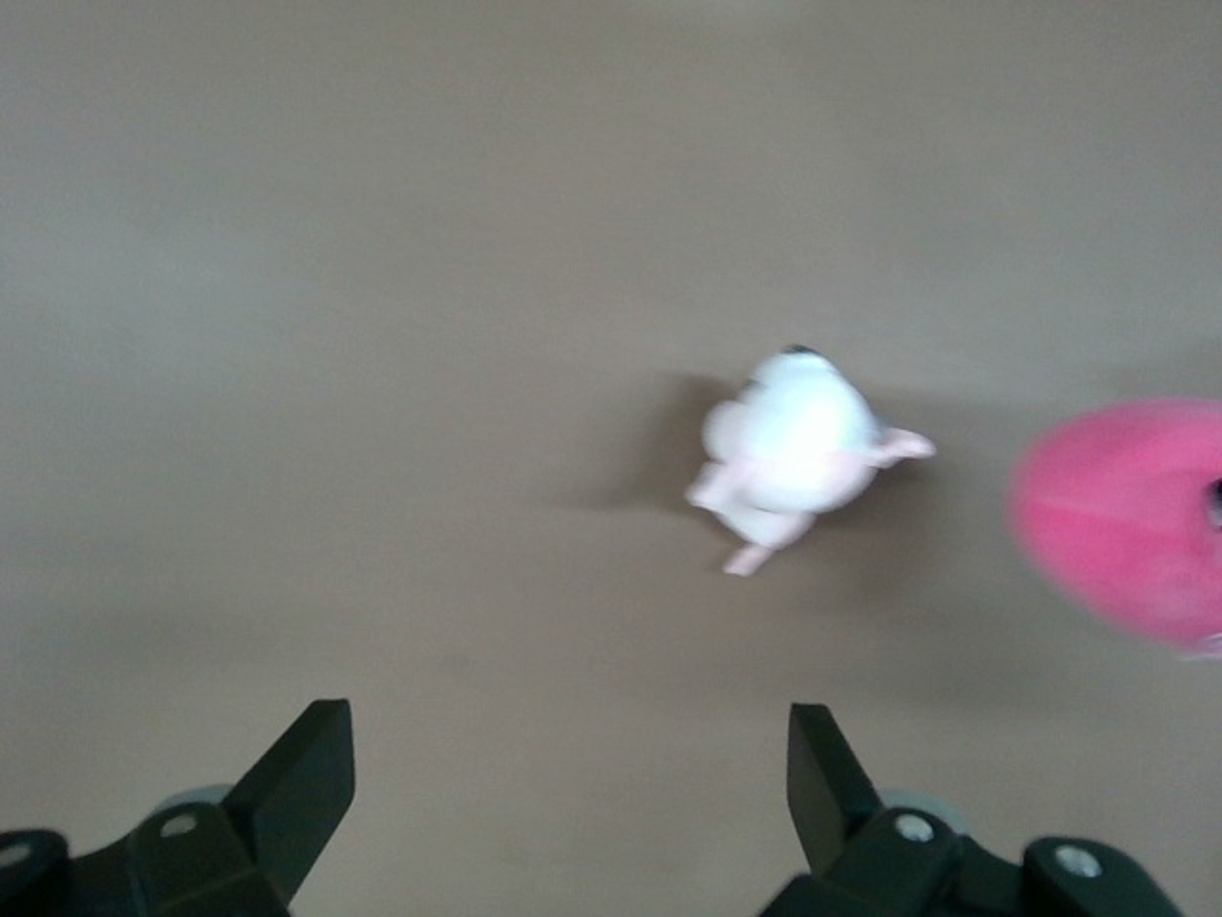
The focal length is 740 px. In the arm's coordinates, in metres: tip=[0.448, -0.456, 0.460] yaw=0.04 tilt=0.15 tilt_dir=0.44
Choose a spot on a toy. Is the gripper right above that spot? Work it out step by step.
Toy: pixel (799, 444)
Spot straight below the gripper: (532, 525)
Error right in the picture ≈ 0.169 m
Error up in the picture ≈ 0.064 m
Picture right, in the arm's axes = (cos(yaw), sin(yaw)) = (cos(0.04), sin(0.04)) = (0.999, 0.040)
Picture up, in the arm's axes = (-sin(yaw), cos(yaw)) = (-0.040, 0.999)
Move = error right * picture right + error up * picture up = 0.169 * (0.999, 0.040) + 0.064 * (-0.040, 0.999) = (0.166, 0.071) m
New position = tip + move = (0.448, -0.456) + (0.166, 0.071) = (0.614, -0.385) m
Length of the move = sqrt(0.166^2 + 0.071^2) = 0.181 m
Lined up (within 0.02 m)? 0.181 >= 0.02, so no
